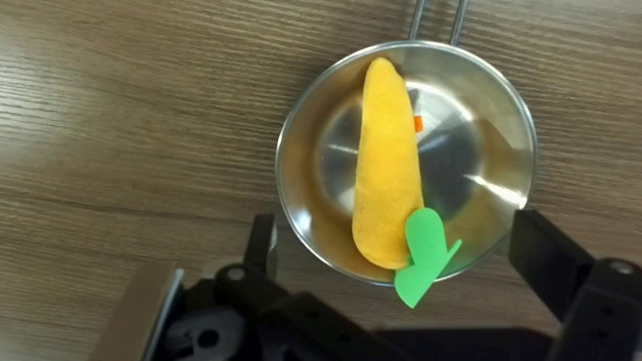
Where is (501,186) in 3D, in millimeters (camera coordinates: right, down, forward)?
(101, 3, 243)

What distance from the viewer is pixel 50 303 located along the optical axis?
318mm

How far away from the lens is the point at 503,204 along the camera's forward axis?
24.3cm

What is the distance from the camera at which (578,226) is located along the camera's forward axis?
0.892ft

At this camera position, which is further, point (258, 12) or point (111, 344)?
point (258, 12)

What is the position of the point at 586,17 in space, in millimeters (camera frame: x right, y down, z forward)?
(139, -86, 228)

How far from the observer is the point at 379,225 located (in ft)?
0.70

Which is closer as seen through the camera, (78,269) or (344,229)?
(344,229)

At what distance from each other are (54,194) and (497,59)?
0.946 feet

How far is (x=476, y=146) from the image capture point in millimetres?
248

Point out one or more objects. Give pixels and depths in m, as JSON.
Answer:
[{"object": "small silver pan", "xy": [456, 159], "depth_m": 0.252}, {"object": "carrot plushie", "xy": [388, 171], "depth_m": 0.211}]

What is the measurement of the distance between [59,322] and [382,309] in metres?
0.24

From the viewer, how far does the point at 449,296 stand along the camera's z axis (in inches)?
11.59

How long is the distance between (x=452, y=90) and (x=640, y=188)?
0.13 meters

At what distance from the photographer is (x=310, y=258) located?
0.29 metres

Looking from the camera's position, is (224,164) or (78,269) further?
(78,269)

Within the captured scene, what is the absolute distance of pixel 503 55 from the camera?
0.24 metres

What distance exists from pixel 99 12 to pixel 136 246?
14.9 cm
